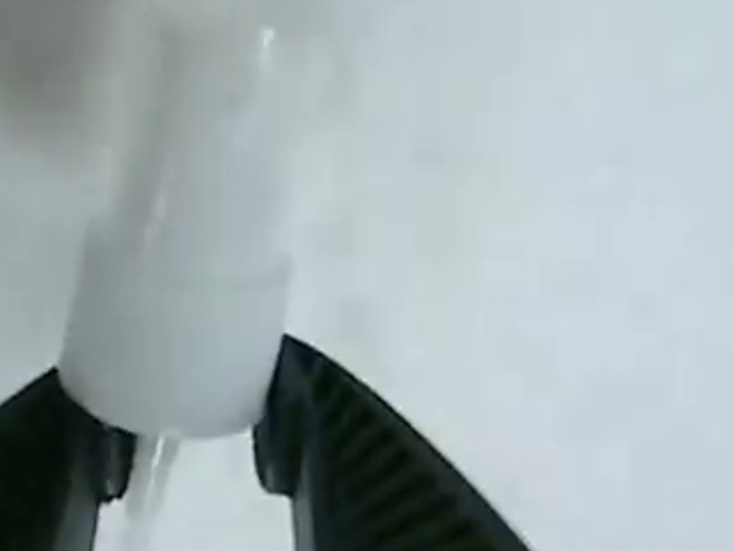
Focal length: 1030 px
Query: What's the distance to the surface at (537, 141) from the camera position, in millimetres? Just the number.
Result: 151
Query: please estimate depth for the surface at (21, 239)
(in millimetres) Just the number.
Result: 143
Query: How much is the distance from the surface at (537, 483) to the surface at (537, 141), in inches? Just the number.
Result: 2.3
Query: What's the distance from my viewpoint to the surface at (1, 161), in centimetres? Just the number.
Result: 13.8
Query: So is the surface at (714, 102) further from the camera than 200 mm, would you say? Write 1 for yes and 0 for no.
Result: 0
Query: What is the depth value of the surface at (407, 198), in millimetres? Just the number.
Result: 151
